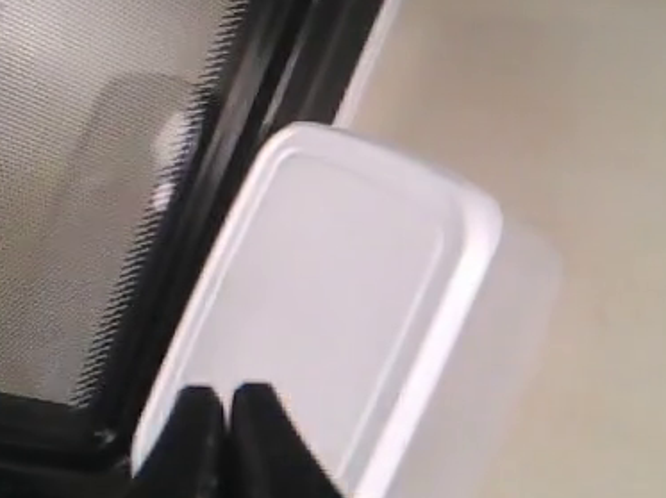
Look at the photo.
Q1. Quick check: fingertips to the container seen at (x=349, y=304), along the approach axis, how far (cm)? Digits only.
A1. 19.1

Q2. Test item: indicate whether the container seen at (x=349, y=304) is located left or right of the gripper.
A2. right

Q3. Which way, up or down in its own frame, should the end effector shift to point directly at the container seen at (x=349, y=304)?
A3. down

